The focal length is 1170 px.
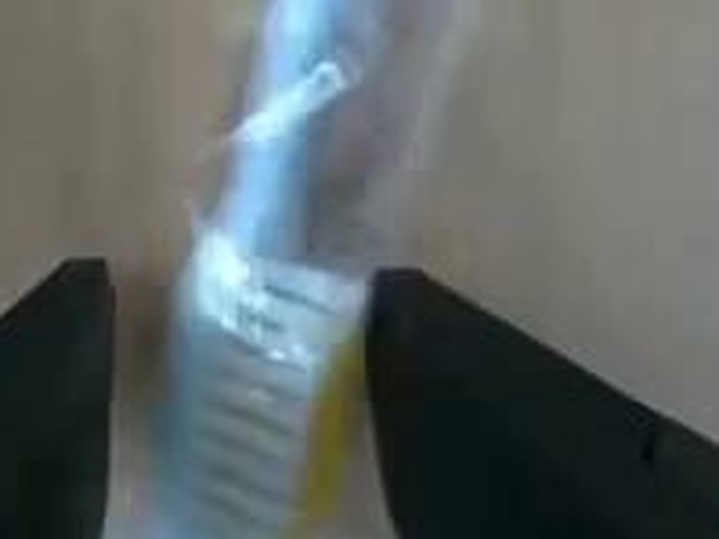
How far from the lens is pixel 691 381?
128 mm

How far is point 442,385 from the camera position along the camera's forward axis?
0.089m

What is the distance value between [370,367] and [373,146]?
0.022m

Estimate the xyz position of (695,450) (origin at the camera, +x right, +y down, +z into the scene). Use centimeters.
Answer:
(1.9, 1.0, 7.6)

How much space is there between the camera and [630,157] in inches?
4.83

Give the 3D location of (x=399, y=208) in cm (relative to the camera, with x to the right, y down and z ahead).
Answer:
(0.3, -0.6, 11.7)

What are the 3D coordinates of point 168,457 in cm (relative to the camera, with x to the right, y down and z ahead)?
(-1.9, 1.8, 11.4)

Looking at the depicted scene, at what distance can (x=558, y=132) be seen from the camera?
4.73 inches

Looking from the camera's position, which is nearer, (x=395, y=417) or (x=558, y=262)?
(x=395, y=417)

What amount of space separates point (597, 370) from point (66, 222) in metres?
0.055

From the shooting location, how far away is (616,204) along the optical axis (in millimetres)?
123

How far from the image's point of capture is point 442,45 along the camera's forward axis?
0.116m

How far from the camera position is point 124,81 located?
0.353 ft

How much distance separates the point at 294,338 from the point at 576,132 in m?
0.035

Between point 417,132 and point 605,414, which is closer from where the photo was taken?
point 605,414

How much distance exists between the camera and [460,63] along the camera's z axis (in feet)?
0.382

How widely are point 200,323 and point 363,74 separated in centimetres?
2.9

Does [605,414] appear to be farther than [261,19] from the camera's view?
No

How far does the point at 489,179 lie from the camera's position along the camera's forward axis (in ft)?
0.390

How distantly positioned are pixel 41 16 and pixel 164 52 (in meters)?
0.012
